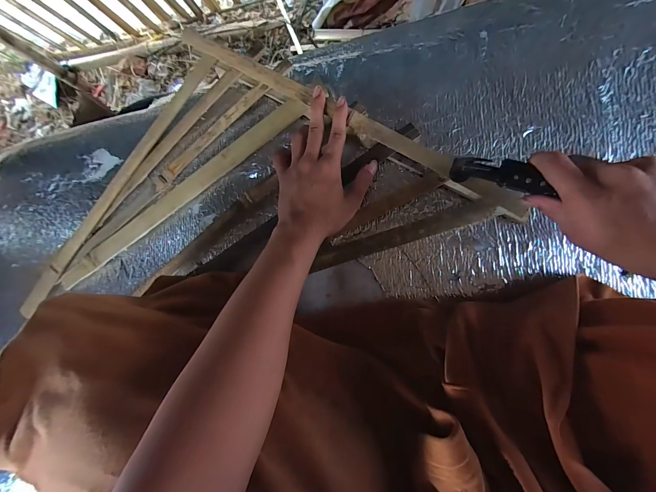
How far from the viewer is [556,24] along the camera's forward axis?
338 millimetres

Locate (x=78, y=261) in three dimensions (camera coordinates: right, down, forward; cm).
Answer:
(-39.4, 2.5, 45.1)

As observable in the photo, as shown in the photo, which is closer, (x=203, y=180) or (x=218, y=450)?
(x=218, y=450)

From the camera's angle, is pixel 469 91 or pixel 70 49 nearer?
pixel 469 91

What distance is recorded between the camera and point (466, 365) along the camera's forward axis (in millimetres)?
252

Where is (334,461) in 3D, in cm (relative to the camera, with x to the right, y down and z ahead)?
(0.6, 19.2, 25.5)

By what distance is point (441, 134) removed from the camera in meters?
0.362

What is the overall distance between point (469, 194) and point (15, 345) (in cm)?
47.0

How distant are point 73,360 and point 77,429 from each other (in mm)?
52

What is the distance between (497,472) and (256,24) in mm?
1341

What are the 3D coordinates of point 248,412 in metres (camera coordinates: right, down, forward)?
(-0.059, 0.123, 0.211)

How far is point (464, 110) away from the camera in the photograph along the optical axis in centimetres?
35.7

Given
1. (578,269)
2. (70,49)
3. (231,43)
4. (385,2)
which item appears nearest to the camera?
(578,269)

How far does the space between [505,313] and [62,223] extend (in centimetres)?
65.3

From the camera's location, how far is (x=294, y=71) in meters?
0.405

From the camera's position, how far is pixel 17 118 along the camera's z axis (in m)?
1.371

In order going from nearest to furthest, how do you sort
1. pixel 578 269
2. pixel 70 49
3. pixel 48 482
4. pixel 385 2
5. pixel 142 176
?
pixel 48 482
pixel 578 269
pixel 142 176
pixel 385 2
pixel 70 49

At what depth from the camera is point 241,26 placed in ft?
3.490

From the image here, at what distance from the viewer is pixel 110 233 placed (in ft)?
1.471

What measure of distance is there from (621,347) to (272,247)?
308 mm

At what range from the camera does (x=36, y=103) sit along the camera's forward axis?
4.524 feet

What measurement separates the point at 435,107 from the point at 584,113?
0.542ft

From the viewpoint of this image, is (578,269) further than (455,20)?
No
